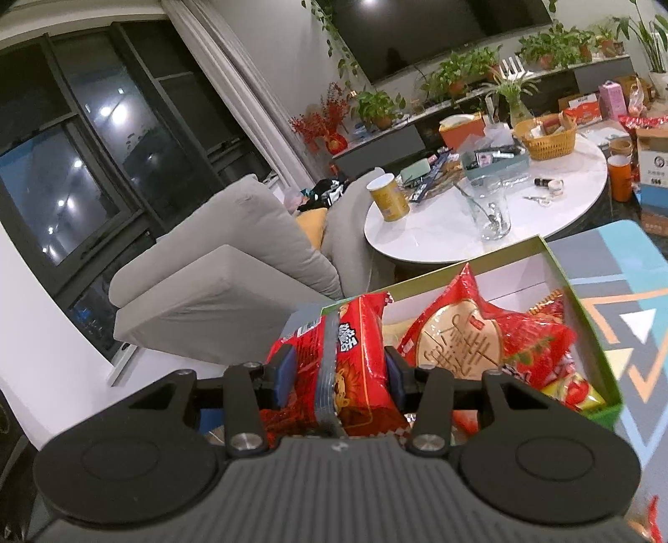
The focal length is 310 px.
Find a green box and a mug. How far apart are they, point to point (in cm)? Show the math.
Green box: pixel (595, 362), depth ≈ 16.6 cm
Mug: pixel (390, 200), depth ≈ 83.6 cm
Gap in the image plane ≈ 27.9 cm
Depth gap = 83.6 − 16.6 = 67.0 cm
Total distance = √(gap in the image plane² + depth gap²) = √(27.9² + 67.0²) = 72.6 cm
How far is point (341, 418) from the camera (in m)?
0.105
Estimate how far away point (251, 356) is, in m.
0.865
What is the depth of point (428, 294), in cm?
34.3
